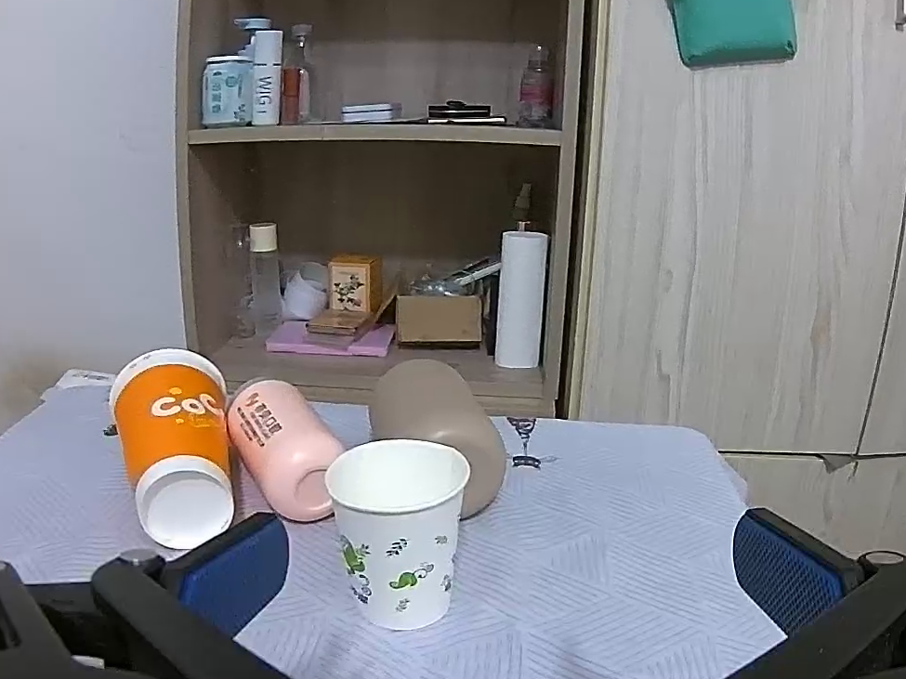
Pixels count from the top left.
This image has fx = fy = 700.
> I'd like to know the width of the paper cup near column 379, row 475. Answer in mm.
About 58 mm, judging by the image.
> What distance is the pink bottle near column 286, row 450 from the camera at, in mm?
The pink bottle near column 286, row 450 sits about 398 mm away.
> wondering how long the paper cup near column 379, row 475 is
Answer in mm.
Around 98 mm long.
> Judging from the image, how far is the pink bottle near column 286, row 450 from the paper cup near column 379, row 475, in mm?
Close to 81 mm.
